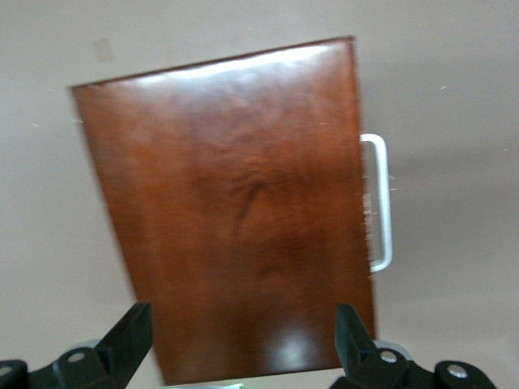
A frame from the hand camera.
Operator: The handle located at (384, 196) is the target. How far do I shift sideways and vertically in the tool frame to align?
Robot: 21.0 cm to the right and 3.4 cm up
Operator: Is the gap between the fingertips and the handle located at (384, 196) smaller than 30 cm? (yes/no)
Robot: No
